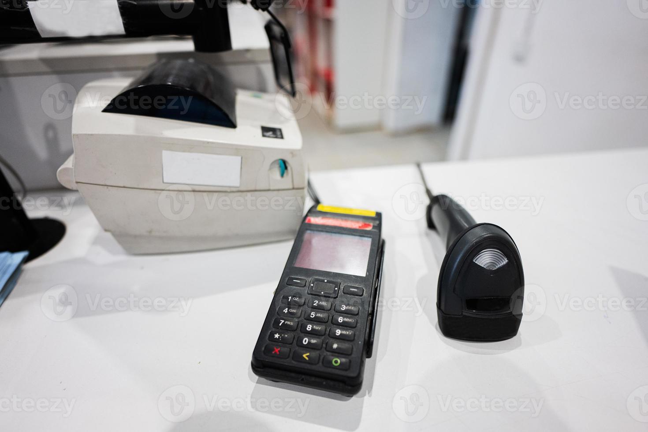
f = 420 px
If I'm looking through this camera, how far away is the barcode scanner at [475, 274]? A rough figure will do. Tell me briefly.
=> Roughly 30 centimeters.
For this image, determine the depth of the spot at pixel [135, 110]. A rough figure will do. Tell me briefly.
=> Somewhere near 35 centimeters.
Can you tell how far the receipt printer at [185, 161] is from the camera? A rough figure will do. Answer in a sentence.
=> The camera is 35 centimeters from the receipt printer at [185, 161].
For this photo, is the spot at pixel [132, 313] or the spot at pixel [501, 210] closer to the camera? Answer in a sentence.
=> The spot at pixel [132, 313] is closer to the camera.
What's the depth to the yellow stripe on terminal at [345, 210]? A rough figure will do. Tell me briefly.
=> Depth: 39 centimeters.
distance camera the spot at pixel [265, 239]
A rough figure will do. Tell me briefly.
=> Roughly 42 centimeters.
